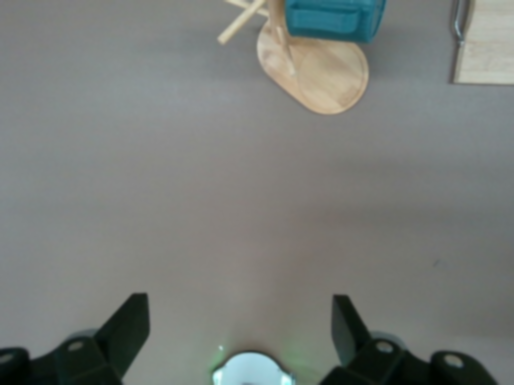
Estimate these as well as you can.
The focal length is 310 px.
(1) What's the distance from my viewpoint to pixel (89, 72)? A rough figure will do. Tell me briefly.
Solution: It's roughly 0.61 m from the lens.
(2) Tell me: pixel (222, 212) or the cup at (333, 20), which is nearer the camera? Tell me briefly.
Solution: That's the cup at (333, 20).
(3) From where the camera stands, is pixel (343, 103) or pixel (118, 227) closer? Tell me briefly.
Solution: Pixel (343, 103) is closer.
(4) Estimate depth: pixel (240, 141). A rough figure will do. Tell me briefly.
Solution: Somewhere near 0.62 m.
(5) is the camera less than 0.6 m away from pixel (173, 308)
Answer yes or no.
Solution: No
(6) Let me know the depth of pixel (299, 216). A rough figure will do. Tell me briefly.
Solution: The depth is 0.65 m.
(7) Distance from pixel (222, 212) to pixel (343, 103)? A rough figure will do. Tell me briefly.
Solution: My estimate is 0.32 m.
